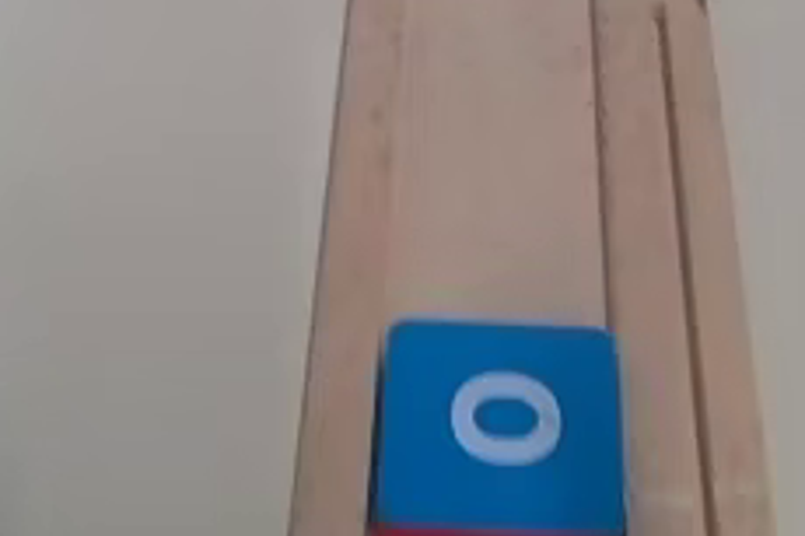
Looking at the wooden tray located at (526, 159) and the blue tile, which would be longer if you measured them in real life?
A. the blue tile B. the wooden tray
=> B
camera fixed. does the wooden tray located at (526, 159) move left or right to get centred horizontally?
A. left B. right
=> A
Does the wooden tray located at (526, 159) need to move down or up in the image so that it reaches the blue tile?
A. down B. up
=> A
